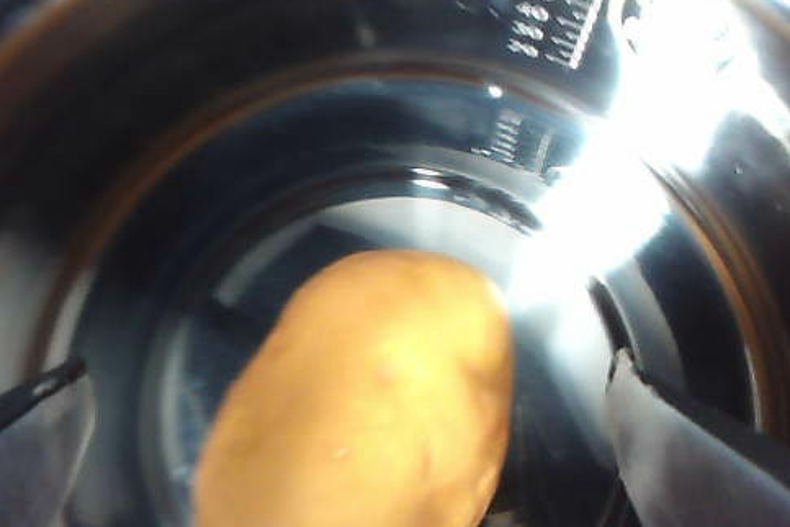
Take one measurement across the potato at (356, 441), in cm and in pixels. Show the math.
True size ~ 6.5 cm
Opposite edges: (205, 441), (507, 441)
Apparent size = 507 - 205 = 302 px
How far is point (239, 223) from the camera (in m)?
0.216
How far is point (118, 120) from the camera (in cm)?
18.1
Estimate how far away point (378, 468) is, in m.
0.135
